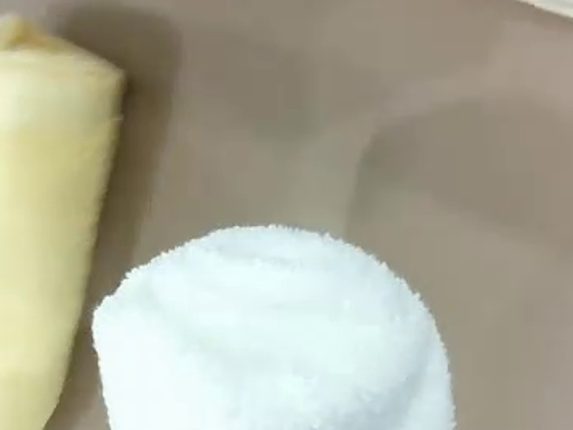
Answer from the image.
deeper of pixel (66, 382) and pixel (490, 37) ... pixel (66, 382)
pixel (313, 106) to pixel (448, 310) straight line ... 97 millimeters
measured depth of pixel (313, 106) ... 231 millimeters
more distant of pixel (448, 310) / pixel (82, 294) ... pixel (82, 294)
